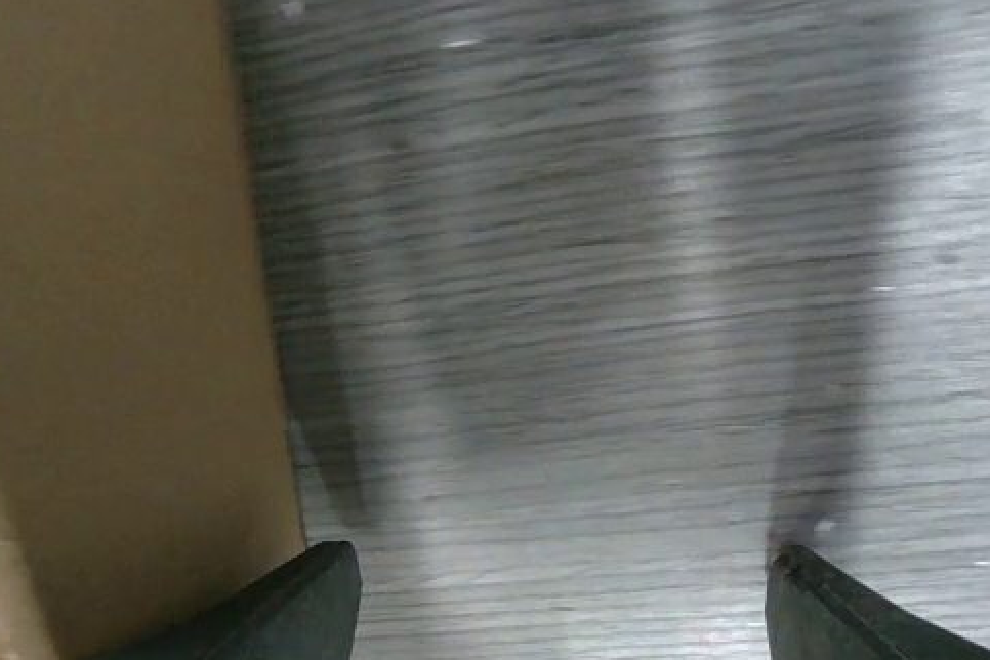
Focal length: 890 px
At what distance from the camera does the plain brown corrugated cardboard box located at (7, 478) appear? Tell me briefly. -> Depth: 9.1 cm.
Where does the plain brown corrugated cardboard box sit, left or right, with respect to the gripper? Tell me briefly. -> Easy: left.
